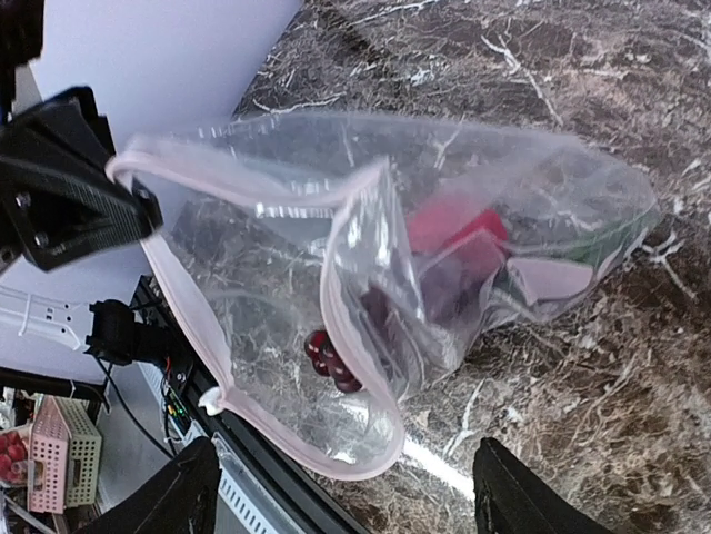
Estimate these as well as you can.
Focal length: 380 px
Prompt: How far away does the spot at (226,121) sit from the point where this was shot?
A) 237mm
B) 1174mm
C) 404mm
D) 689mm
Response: D

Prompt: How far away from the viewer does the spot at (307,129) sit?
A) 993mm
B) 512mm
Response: B

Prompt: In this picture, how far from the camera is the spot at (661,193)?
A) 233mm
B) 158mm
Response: A

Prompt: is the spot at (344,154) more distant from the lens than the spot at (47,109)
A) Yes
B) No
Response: A

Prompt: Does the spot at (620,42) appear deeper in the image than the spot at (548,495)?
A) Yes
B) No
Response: A

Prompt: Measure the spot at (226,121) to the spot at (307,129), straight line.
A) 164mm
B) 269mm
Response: B

